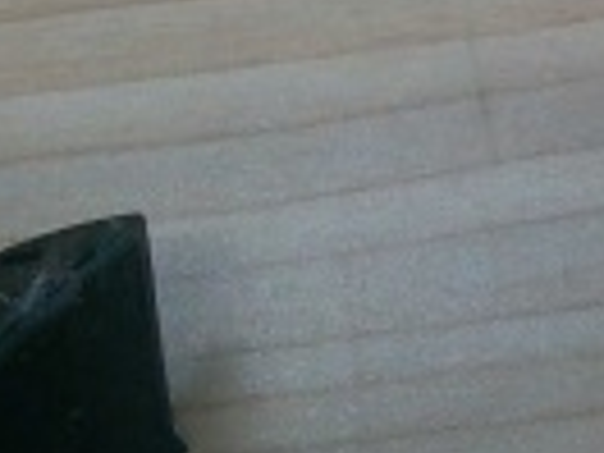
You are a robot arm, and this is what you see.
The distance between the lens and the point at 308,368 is 4.0 inches.
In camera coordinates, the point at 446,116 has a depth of 4.4 inches.
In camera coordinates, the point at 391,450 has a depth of 3.8 inches.
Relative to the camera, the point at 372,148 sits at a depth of 4.4 inches.
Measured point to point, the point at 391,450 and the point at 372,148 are 1.3 inches apart.
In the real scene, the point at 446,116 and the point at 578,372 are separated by 1.3 inches, point to point.
